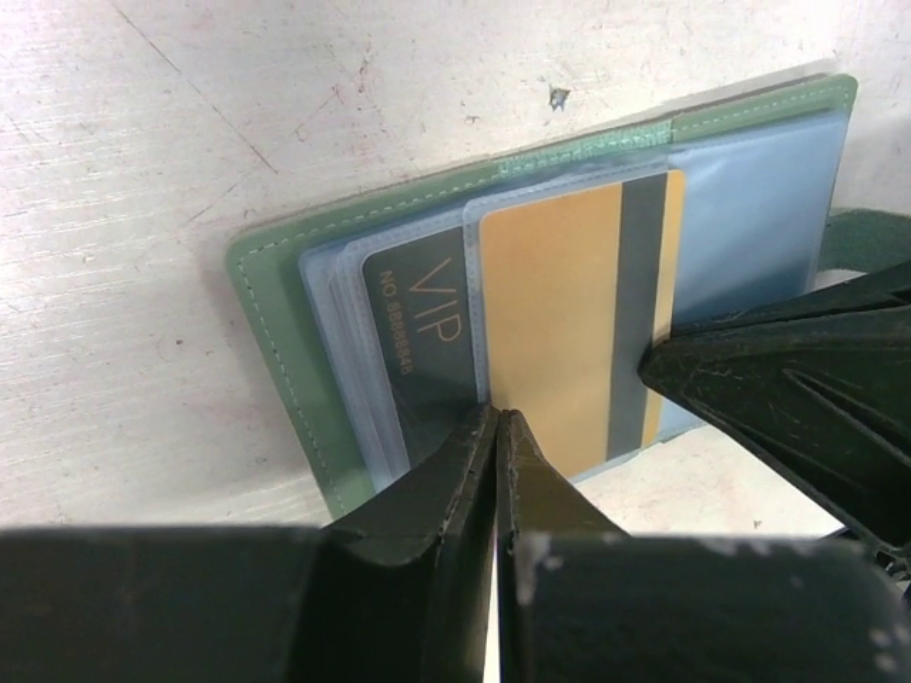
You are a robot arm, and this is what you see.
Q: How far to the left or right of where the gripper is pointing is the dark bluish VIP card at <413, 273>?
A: Approximately 1.7 centimeters left.
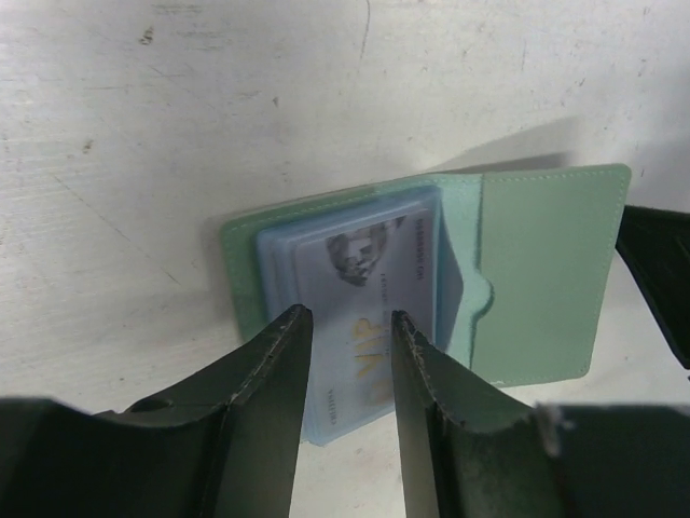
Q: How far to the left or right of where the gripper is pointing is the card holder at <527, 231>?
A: Approximately 6.9 centimeters right.
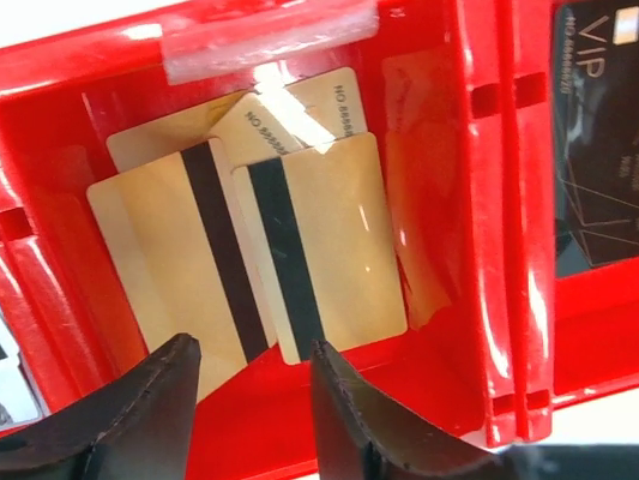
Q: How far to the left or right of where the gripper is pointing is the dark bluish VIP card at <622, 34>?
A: Approximately 12.9 centimeters right.
